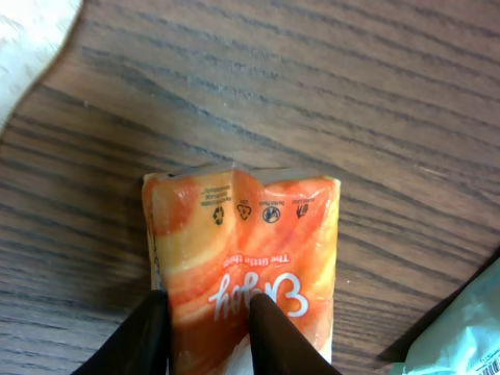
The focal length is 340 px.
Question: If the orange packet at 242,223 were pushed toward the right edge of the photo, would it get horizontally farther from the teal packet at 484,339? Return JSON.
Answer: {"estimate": "no"}

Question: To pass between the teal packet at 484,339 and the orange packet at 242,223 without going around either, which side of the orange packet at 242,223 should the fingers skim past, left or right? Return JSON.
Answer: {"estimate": "right"}

